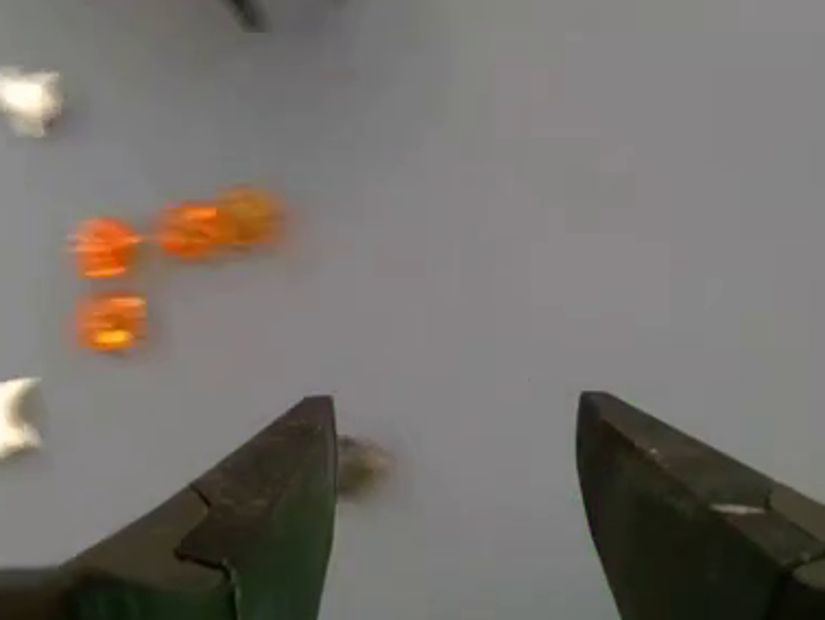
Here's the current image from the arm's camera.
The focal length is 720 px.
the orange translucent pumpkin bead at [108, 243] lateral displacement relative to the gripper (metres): 0.116 to the left
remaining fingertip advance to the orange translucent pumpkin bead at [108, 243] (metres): 0.167
